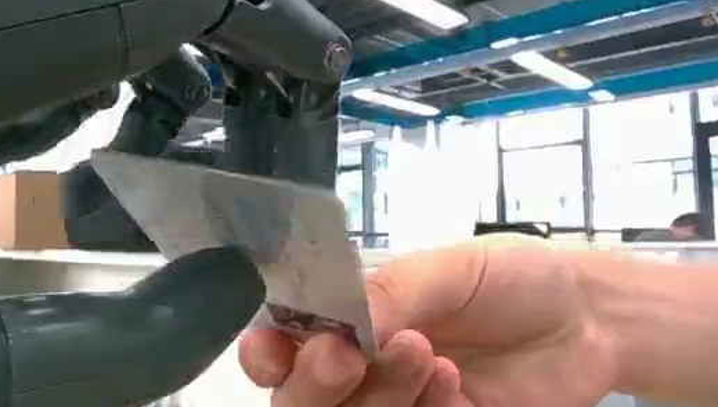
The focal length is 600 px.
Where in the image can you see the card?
(251, 231)

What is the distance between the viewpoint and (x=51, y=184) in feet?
2.787

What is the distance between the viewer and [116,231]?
2.059 ft

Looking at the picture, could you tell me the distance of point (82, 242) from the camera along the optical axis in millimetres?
701

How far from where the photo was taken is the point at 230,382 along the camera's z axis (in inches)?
32.04

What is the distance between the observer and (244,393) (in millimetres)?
792
